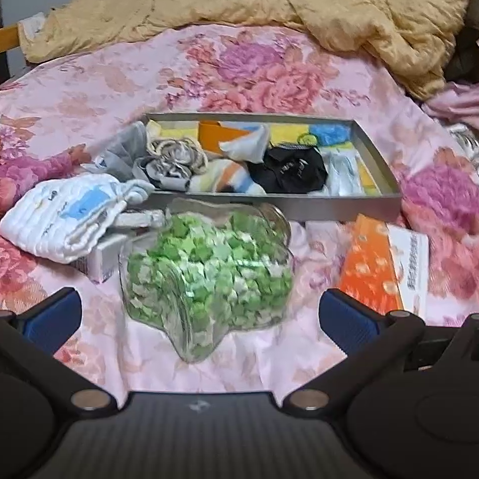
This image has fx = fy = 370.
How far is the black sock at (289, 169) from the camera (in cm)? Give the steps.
True size ≈ 9.2 cm
Edge pixels: (247, 169), (326, 169)
Size in pixels = 326 - 247 = 79 px
Distance = focal length × true size / size in pixels = 370 × 9.2 / 79 = 43.1 cm
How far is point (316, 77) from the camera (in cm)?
70.2
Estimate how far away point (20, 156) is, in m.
0.45
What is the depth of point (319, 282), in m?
0.33
